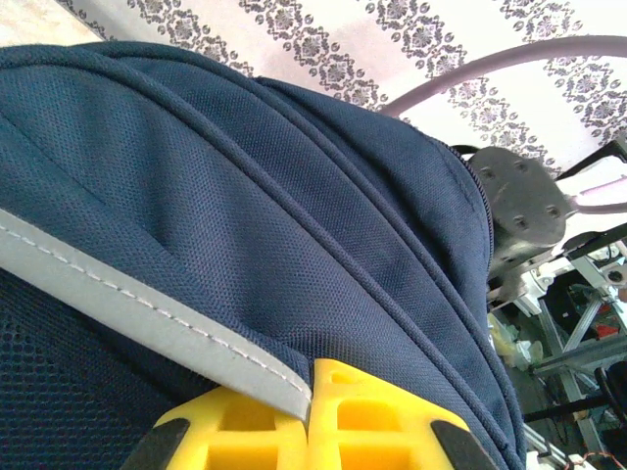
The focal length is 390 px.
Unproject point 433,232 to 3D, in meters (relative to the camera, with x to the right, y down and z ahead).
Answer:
(0.042, -0.002, 0.128)

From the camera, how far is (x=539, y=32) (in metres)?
0.574

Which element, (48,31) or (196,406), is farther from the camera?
(48,31)

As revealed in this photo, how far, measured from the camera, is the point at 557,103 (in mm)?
632

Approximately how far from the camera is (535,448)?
2.787ft

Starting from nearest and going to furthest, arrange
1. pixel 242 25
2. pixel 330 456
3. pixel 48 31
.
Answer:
pixel 330 456, pixel 48 31, pixel 242 25

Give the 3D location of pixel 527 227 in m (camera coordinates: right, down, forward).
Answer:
(0.099, -0.005, 0.172)

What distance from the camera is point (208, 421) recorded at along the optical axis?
0.064 metres

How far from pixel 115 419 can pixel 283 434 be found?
40 millimetres

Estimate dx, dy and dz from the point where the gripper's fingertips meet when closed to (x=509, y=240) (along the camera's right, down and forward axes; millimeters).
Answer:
(89, -33, 76)

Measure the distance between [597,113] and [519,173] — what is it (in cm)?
60.6

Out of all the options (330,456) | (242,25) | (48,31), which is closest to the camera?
(330,456)

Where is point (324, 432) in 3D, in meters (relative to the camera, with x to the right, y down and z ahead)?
(0.003, 0.031, 0.060)

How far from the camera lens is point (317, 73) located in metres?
0.665

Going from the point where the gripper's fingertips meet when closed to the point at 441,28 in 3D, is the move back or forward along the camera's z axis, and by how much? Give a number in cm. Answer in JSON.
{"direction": "forward", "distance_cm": 49.8}

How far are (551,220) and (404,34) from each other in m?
0.530

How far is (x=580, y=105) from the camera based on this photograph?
24.73 inches

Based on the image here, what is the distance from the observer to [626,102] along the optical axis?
61.5cm

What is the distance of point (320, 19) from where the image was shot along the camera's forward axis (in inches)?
24.03

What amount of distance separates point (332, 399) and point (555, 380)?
3108 millimetres

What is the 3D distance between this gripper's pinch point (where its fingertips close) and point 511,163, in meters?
0.158

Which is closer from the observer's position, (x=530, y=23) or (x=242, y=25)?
(x=530, y=23)

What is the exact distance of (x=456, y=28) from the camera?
588 millimetres

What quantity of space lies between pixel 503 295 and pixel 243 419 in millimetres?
238

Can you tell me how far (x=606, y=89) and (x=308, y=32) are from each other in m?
0.487

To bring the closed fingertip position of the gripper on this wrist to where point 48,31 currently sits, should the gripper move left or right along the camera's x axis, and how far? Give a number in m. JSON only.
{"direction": "left", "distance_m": 0.369}
